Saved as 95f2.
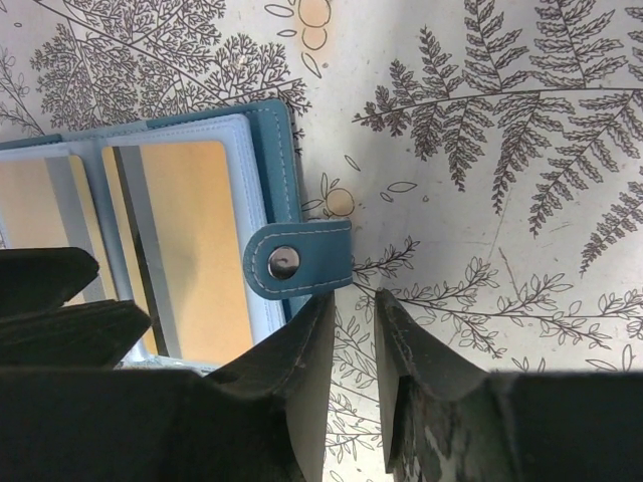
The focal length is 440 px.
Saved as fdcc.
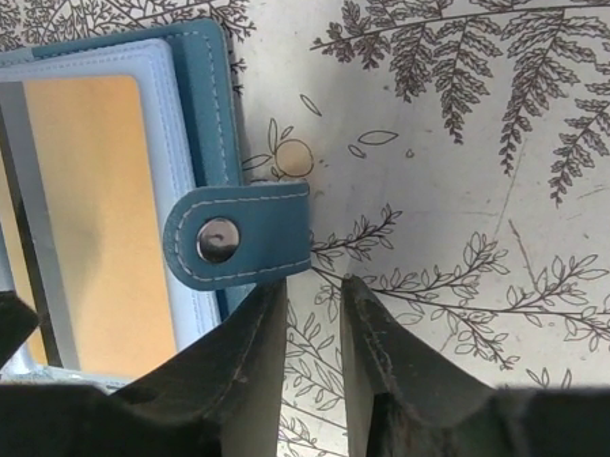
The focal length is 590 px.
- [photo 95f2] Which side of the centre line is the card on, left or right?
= left
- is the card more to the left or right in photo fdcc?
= left
